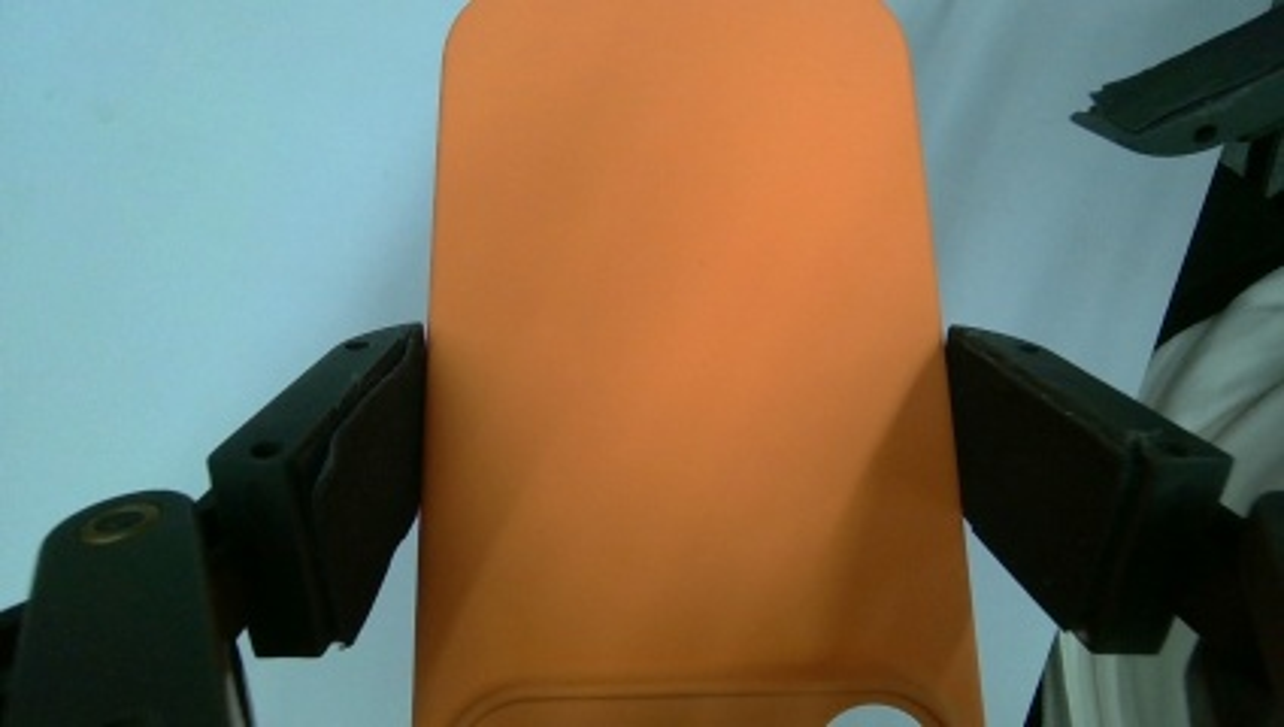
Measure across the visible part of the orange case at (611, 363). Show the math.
Physical span: about 6.6 cm
Endpoints: (431, 363), (940, 363)
Span in the image = 940 - 431 = 509 px
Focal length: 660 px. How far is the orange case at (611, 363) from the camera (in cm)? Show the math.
Depth = focal length * physical span / span in the image = 660 * 6.6 / 509 = 8.6 cm
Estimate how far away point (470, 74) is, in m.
0.092
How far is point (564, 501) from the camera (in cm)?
8.1
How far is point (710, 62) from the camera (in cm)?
9.2
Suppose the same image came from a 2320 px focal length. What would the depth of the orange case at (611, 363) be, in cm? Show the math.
Depth = focal length * physical span / span in the image = 2320 * 6.6 / 509 = 30.1 cm
